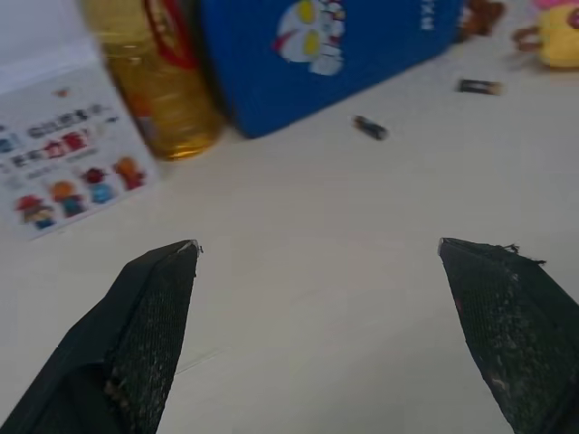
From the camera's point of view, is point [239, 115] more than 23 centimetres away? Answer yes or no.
Yes
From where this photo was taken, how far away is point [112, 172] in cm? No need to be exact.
40
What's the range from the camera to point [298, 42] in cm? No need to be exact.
41
